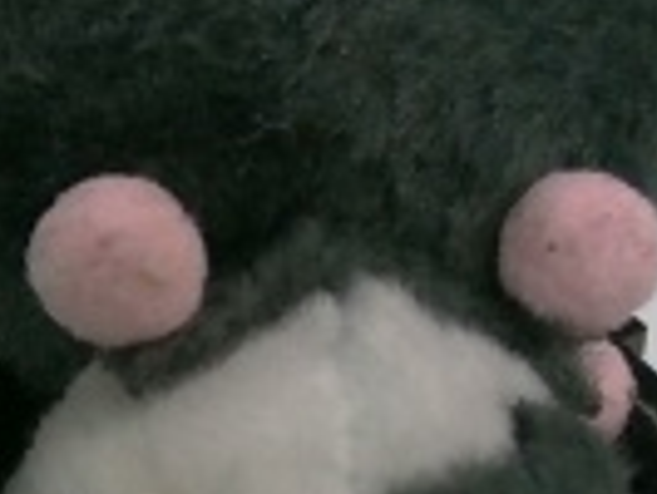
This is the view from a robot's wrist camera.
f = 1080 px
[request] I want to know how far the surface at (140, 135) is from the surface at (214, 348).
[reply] It comes to 14mm.
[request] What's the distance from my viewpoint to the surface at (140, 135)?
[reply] 66mm, roughly.
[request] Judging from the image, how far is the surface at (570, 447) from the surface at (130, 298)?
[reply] Somewhere around 29mm.
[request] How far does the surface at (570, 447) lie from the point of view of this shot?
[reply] About 68mm.
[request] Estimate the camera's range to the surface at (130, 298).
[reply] The surface at (130, 298) sits about 63mm away.
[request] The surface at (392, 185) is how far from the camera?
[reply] 67mm or so.
